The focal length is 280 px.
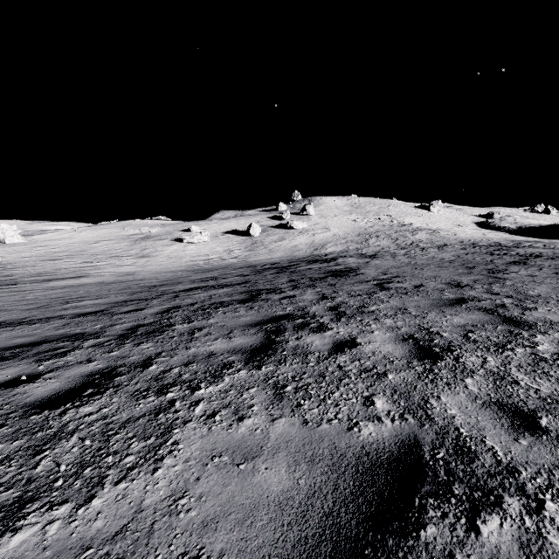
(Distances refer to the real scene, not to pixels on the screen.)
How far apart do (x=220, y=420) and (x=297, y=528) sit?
111 cm

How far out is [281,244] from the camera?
38188 millimetres

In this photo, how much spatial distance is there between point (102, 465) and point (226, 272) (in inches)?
641

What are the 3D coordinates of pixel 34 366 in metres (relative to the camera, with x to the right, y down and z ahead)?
(-3.33, 1.18, 3.80)

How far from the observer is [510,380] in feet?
9.04

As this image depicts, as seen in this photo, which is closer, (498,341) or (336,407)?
(336,407)

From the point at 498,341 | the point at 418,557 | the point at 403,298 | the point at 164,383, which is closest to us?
the point at 418,557

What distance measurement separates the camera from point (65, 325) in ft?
20.1

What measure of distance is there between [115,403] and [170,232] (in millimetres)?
46986

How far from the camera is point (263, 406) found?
8.29 feet

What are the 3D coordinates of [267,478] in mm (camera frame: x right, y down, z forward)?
(-73, 1234, 1735)

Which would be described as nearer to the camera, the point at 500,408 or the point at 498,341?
the point at 500,408

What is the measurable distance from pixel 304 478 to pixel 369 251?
29382mm

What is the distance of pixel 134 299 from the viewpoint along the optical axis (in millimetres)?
9352

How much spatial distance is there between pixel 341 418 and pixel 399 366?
1.26 metres

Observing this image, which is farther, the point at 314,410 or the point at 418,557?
the point at 314,410

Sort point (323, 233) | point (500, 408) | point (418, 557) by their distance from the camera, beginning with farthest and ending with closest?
point (323, 233) → point (500, 408) → point (418, 557)

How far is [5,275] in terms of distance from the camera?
21000 mm

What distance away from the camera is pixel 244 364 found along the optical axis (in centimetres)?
347

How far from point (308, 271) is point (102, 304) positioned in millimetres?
9918

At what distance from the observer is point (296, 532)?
140 cm

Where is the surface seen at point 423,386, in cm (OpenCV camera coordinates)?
(140, 104, 273)

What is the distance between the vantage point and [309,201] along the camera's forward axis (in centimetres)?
7688
